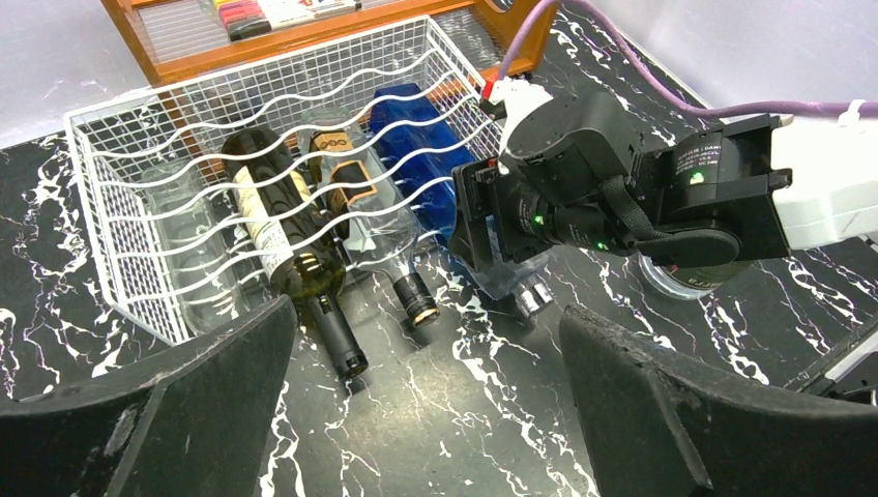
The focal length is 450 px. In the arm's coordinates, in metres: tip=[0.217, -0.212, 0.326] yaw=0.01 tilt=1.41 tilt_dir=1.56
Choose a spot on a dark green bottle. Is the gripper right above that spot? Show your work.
Dark green bottle: at (280, 223)
Spot straight below the gripper: (400, 439)
Error right in the image ≈ -0.122 m
Error up in the image ≈ 0.181 m
Image right, in the arm's axes = (cos(yaw), sin(yaw)) = (cos(0.01), sin(0.01)) = (1.000, 0.010)
Image up, in the arm's axes = (-sin(yaw), cos(yaw)) = (-0.010, 1.000)
Move = error right * image right + error up * image up = -0.122 * (1.000, 0.010) + 0.181 * (-0.010, 1.000) = (-0.124, 0.180) m
New position = tip + move = (0.217, -0.212) + (-0.124, 0.180) = (0.093, -0.032) m
Distance to move = sqrt((-0.124)^2 + 0.180^2) = 0.219 m
Lined up (within 0.02 m)? 0.219 >= 0.02, so no
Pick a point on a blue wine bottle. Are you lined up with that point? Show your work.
Blue wine bottle: at (415, 118)
Spot straight below the gripper: (400, 439)
Error right in the image ≈ 0.005 m
Error up in the image ≈ 0.324 m
Image right, in the arm's axes = (cos(yaw), sin(yaw)) = (cos(0.01), sin(0.01)) = (1.000, 0.010)
Image up, in the arm's axes = (-sin(yaw), cos(yaw)) = (-0.010, 1.000)
Move = error right * image right + error up * image up = 0.005 * (1.000, 0.010) + 0.324 * (-0.010, 1.000) = (0.002, 0.324) m
New position = tip + move = (0.217, -0.212) + (0.002, 0.324) = (0.219, 0.112) m
Distance to move = sqrt(0.002^2 + 0.324^2) = 0.324 m
Lined up (within 0.02 m)? 0.324 >= 0.02, so no
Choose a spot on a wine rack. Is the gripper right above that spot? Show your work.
Wine rack: at (114, 175)
Spot straight below the gripper: (400, 439)
Error right in the image ≈ -0.274 m
Error up in the image ≈ 0.210 m
Image right, in the arm's axes = (cos(yaw), sin(yaw)) = (cos(0.01), sin(0.01)) = (1.000, 0.010)
Image up, in the arm's axes = (-sin(yaw), cos(yaw)) = (-0.010, 1.000)
Move = error right * image right + error up * image up = -0.274 * (1.000, 0.010) + 0.210 * (-0.010, 1.000) = (-0.276, 0.207) m
New position = tip + move = (0.217, -0.212) + (-0.276, 0.207) = (-0.059, -0.005) m
Distance to move = sqrt((-0.276)^2 + 0.207^2) = 0.345 m
Lined up (within 0.02 m)? 0.345 >= 0.02, so no
